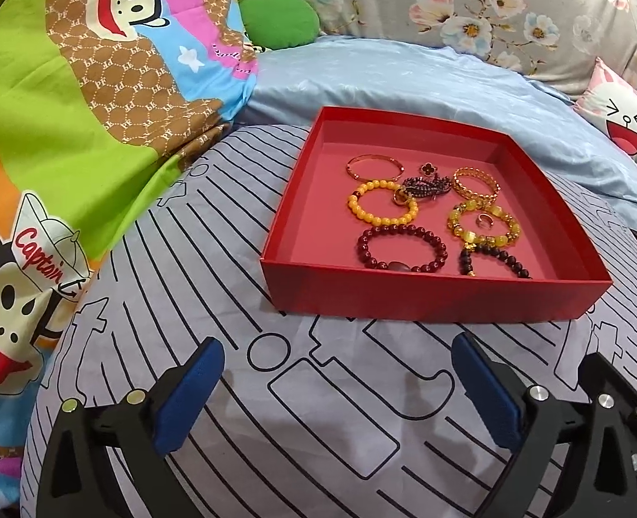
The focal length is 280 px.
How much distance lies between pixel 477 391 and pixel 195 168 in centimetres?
34.1

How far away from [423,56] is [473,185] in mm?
807

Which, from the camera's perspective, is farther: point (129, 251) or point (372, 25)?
point (372, 25)

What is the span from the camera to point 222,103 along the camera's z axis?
0.361m

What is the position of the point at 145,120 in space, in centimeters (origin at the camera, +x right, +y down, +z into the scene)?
(-24.6, -19.2, 30.1)

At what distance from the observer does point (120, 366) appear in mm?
144

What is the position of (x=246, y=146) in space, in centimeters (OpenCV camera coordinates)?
(-9.4, -14.4, 33.2)

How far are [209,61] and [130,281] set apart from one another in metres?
0.446

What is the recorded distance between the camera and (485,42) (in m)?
0.738

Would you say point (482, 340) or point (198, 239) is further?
point (198, 239)

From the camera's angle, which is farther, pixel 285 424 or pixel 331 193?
pixel 331 193

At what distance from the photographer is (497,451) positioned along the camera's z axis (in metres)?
0.107

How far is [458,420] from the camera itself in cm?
12.4

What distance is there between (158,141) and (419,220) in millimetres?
309

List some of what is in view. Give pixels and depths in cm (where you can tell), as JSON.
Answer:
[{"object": "shallow red tray", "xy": [426, 298], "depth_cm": 14.4}, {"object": "cartoon monkey blanket", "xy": [63, 119]}, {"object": "gold bangle", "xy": [374, 166]}, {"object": "green cushion", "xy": [281, 21], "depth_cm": 72.3}, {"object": "small ring", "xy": [485, 219]}]

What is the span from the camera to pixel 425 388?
0.139m

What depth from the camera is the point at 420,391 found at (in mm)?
138

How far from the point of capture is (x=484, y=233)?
21.8 centimetres
